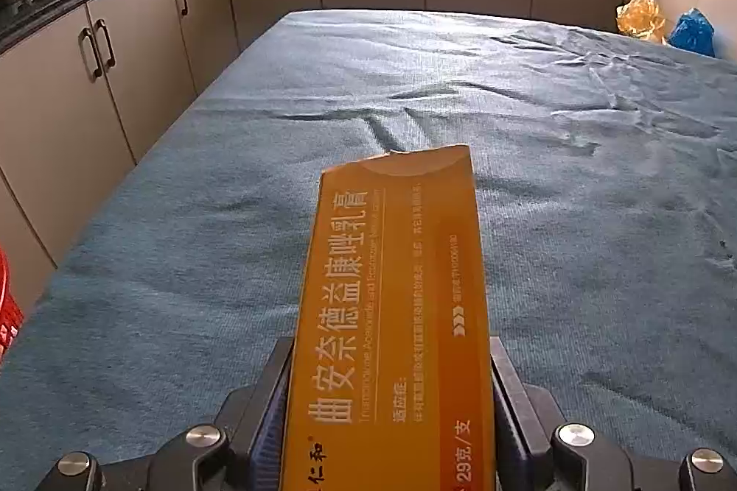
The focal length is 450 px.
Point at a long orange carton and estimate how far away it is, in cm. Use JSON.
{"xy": [390, 424], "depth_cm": 8.2}
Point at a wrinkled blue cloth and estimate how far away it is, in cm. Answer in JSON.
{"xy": [644, 294], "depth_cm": 18.9}
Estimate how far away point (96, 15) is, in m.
0.82
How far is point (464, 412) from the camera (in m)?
0.08
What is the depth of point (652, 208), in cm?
23.5
